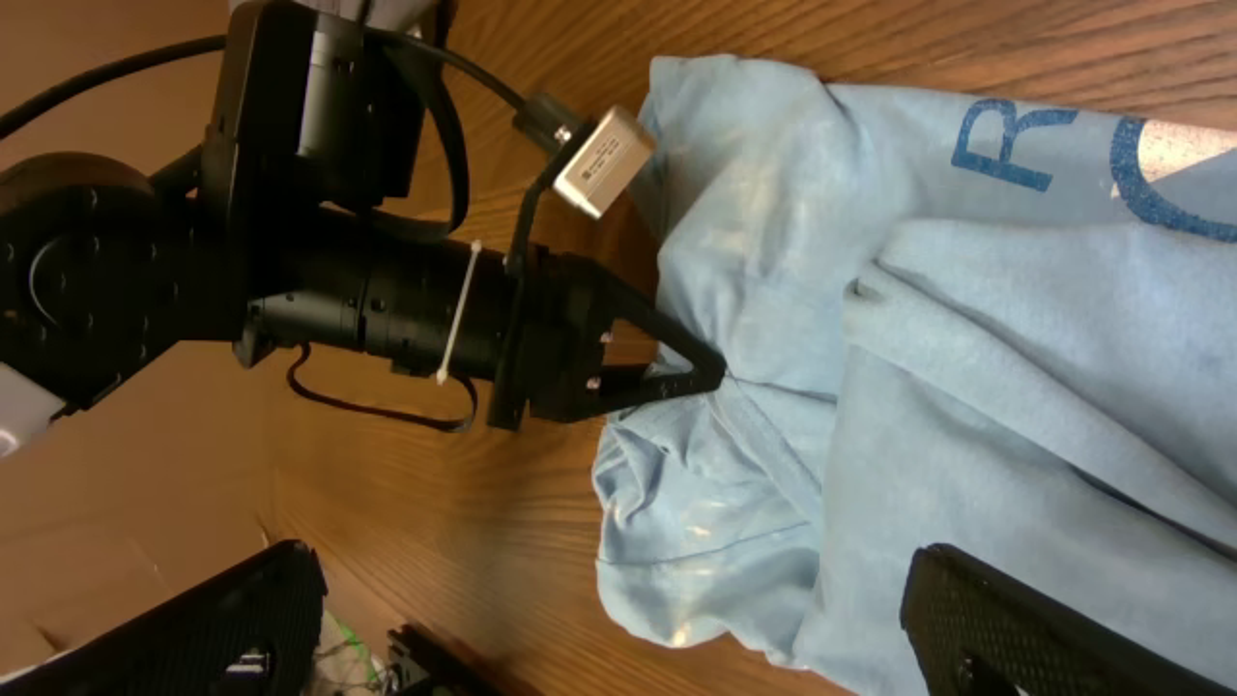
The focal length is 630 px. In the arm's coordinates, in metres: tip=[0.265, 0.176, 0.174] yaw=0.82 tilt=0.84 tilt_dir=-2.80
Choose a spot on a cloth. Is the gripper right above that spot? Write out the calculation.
Cloth: at (948, 258)
Where the gripper would land: (928, 436)
Error right in the picture: about -0.002 m
Error up in the picture: about 0.055 m
Picture right, in the arm's axes = (cos(yaw), sin(yaw)) = (cos(0.82), sin(0.82)) = (0.682, 0.731)
Picture up, in the arm's axes = (-sin(yaw), cos(yaw)) = (-0.731, 0.682)
Move = error right * picture right + error up * picture up = -0.002 * (0.682, 0.731) + 0.055 * (-0.731, 0.682) = (-0.042, 0.036) m
New position = tip + move = (0.265, 0.176) + (-0.042, 0.036) = (0.223, 0.212) m
Distance to move = sqrt((-0.042)^2 + 0.036^2) = 0.055 m
Lined up (within 0.02 m)? 0.055 >= 0.02, so no
